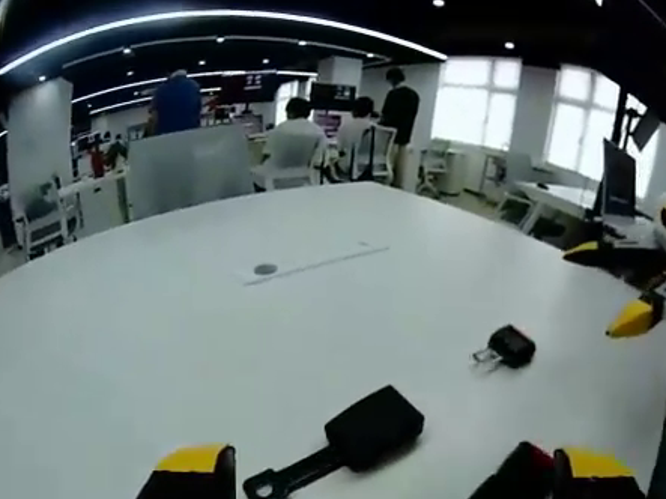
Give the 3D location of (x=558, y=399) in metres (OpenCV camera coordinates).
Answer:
(0.241, 0.157, 0.251)

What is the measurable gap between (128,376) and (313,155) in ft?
8.069

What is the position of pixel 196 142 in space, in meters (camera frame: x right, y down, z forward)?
(-0.503, -0.398, 1.035)

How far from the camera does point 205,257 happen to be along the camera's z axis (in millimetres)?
574

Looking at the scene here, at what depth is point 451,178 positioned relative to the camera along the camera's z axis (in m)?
4.635

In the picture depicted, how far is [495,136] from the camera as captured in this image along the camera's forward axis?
421.8cm

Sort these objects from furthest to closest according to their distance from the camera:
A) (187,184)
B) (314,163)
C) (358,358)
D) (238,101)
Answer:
(238,101) → (314,163) → (187,184) → (358,358)

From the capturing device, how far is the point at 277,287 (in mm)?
472

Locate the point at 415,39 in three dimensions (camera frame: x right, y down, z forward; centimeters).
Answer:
(117.8, -361.5, 441.3)

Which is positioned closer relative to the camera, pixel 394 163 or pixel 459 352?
pixel 459 352

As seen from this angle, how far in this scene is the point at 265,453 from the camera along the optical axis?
22.0 centimetres

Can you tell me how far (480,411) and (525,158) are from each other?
305.6 centimetres

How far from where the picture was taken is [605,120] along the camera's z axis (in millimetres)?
2766

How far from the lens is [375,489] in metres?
0.188

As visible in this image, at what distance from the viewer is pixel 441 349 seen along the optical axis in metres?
0.342

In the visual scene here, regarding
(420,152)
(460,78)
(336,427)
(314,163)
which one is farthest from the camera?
(460,78)

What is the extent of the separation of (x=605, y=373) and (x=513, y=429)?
0.621 feet

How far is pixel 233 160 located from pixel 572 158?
167.45 inches

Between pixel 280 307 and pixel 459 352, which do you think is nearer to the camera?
pixel 459 352

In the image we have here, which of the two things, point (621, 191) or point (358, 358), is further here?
point (621, 191)

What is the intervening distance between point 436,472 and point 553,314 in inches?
13.81

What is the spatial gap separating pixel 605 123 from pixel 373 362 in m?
4.571

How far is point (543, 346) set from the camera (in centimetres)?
33.6
